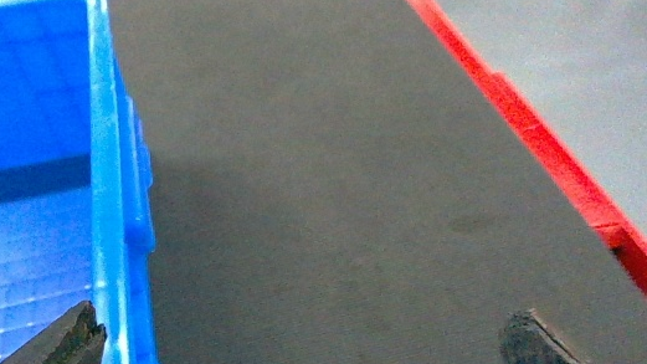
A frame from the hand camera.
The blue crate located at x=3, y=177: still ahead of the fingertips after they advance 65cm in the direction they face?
no
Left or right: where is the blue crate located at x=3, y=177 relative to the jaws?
left
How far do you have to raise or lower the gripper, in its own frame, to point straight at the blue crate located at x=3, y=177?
down: 14.1cm
